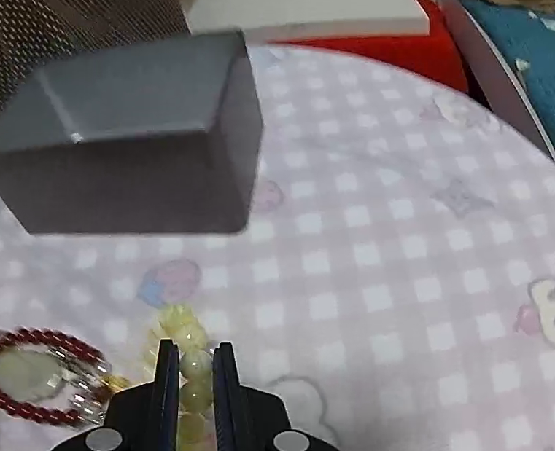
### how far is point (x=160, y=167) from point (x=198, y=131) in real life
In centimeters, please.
Looks like 2.9 centimetres.

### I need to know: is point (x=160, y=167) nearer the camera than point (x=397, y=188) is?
Yes.

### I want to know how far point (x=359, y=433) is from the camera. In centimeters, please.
Somewhere near 15.8 centimetres.

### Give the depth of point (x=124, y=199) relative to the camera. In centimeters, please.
Looks like 21.4 centimetres.

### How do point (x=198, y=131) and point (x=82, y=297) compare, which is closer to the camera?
Point (x=198, y=131) is closer.

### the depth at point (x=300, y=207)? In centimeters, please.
23.5 centimetres, roughly.

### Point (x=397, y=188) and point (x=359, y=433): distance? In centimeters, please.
Roughly 12.8 centimetres in a straight line.

